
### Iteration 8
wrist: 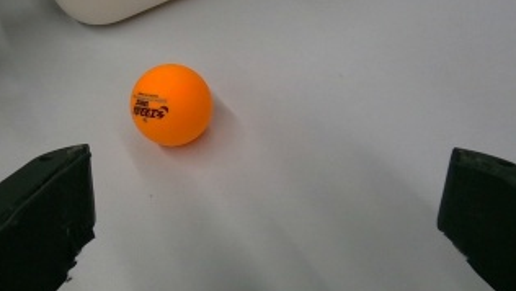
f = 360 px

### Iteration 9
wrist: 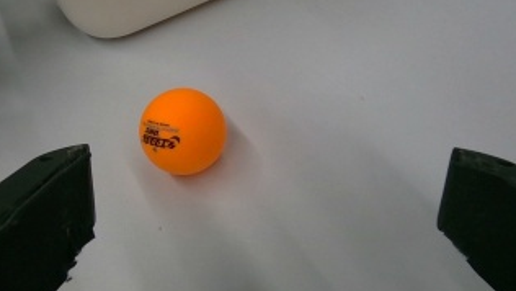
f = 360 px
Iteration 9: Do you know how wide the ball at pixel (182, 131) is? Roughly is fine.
4cm
